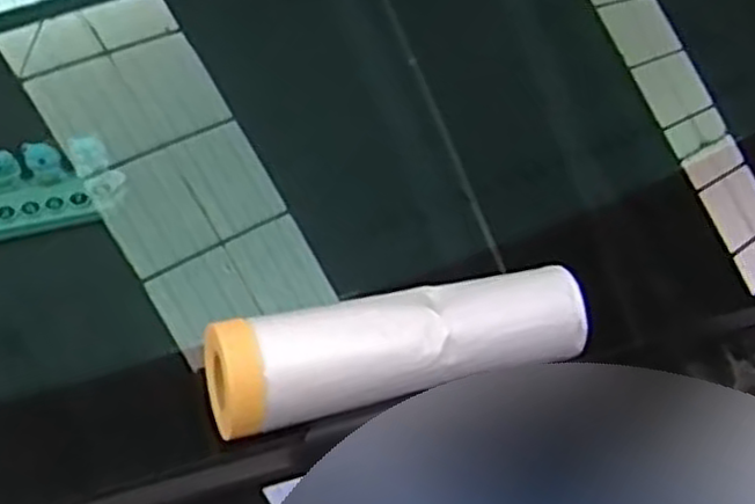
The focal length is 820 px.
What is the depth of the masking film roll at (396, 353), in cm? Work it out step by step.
Edge pixels: (206, 387), (585, 297)
True size ≈ 20.3 cm
Apparent size = √((585 − 206)² + (387 − 297)²) = 390 px
Distance from the camera = focal length × true size / apparent size = 820 × 20.3 / 390 = 42.7 cm
